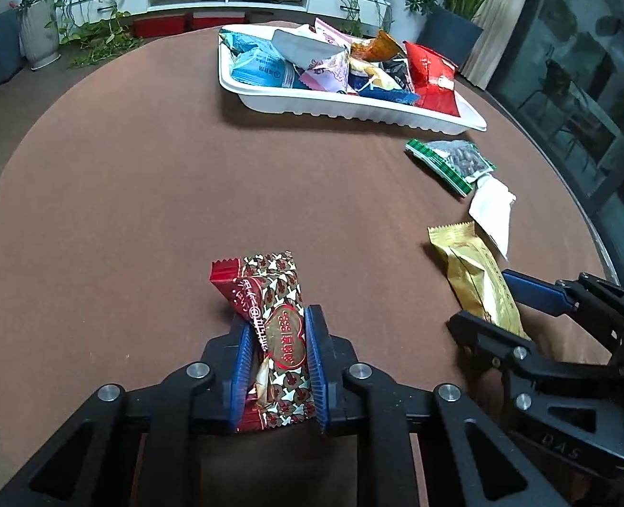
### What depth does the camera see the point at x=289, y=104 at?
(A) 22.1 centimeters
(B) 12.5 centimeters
A

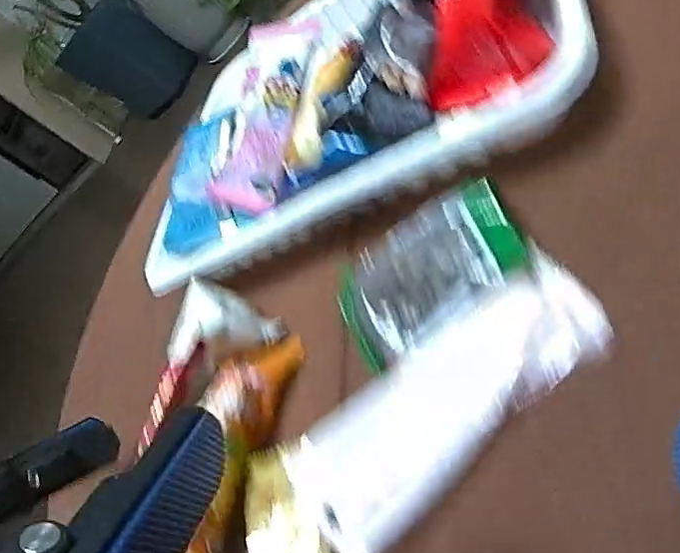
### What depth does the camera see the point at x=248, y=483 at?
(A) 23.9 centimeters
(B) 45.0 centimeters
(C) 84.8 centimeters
A

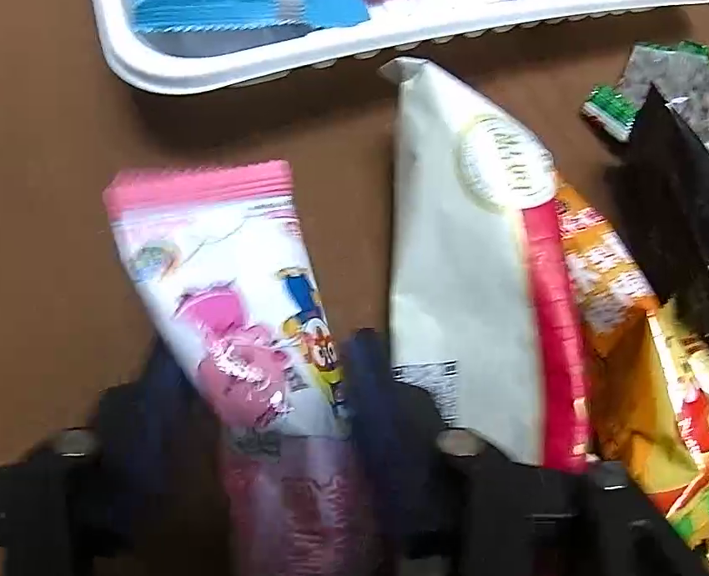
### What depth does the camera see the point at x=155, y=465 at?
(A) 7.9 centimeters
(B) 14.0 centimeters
A

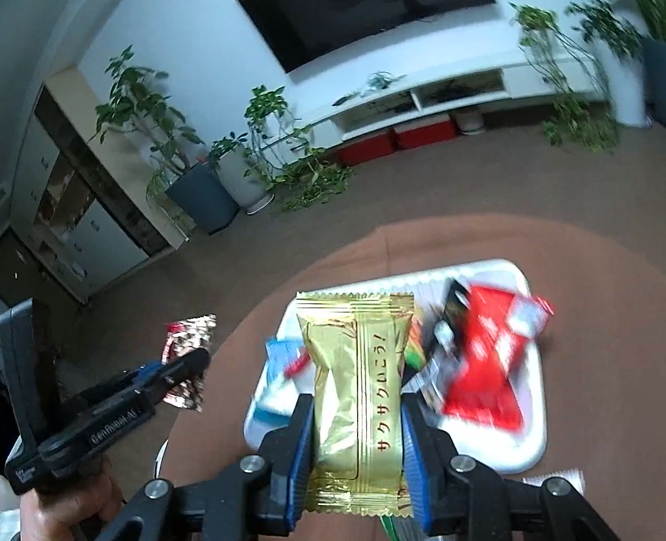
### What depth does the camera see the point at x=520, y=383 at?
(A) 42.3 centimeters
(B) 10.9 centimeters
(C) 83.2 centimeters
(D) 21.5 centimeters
D

